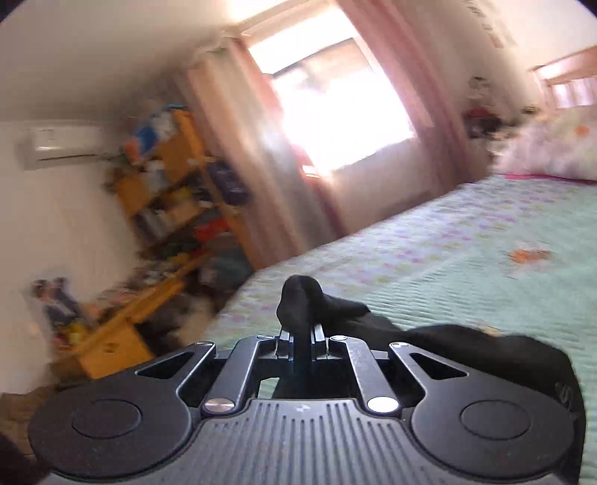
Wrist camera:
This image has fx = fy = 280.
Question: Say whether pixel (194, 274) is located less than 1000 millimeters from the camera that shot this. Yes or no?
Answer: no

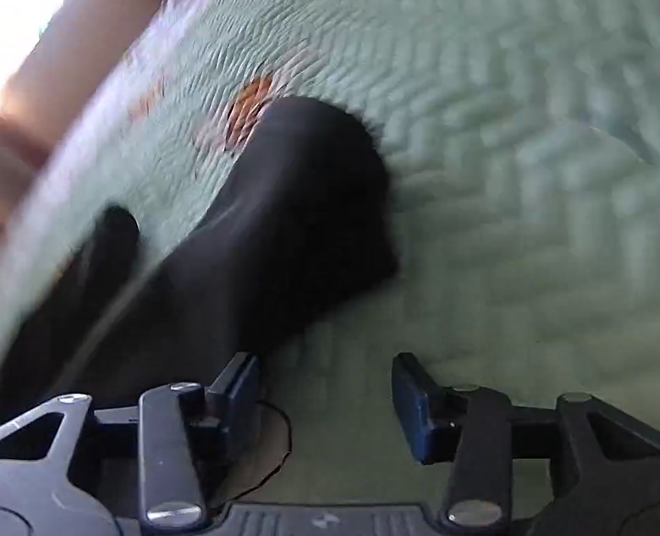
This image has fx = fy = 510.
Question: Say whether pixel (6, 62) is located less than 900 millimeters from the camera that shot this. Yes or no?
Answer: no

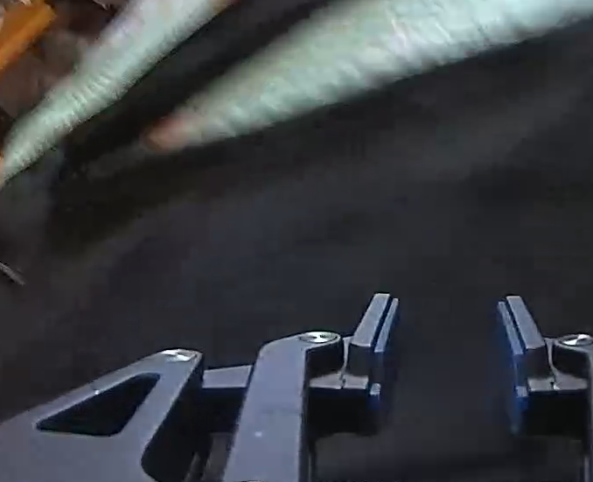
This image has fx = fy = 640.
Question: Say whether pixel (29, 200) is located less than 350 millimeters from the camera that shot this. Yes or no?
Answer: no

